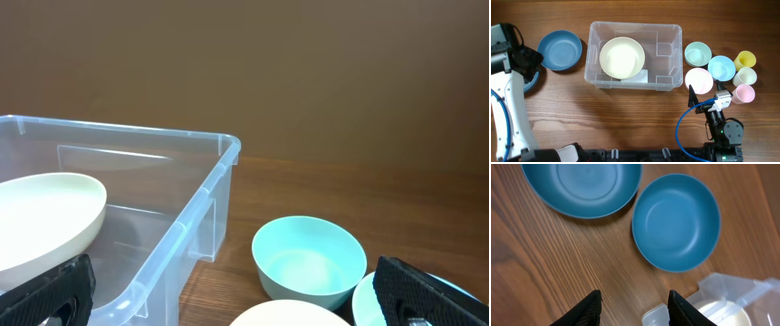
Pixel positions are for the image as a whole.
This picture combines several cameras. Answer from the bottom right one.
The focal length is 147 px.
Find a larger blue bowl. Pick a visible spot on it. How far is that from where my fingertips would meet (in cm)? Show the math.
Where the fingertips would meet: at (634, 297), depth ~ 9.5 cm
Larger blue bowl: at (581, 184), depth ~ 29.5 cm
Forward = object depth - fingertip depth = 29.5 - 9.5 = 20.0 cm
Right of the fingertips ~ -10.8 cm
Down from the fingertips ~ -15.7 cm
Total distance = sqrt(forward**2 + right**2 + down**2) = sqrt(20.0**2 + (-10.8)**2 + (-15.7)**2) = 27.6 cm
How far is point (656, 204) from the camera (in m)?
0.333
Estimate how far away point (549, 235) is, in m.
0.287
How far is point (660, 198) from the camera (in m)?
0.333
